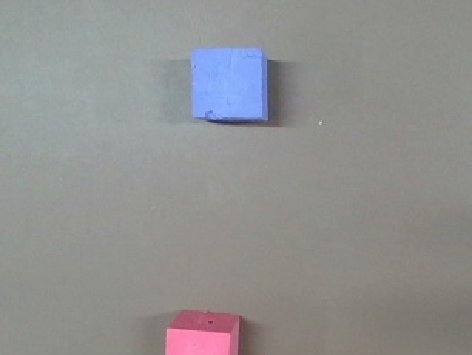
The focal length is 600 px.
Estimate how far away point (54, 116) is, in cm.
57.9
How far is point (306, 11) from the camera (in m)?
0.557
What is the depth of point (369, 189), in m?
0.580
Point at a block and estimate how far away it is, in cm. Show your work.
Pixel: (229, 73)
Opposite edges: (192, 84), (267, 84)
Span in the image = 267 - 192 = 75 px
Physical span: about 6.5 cm
Depth = focal length * physical span / span in the image = 600 * 6.5 / 75 = 52.0 cm
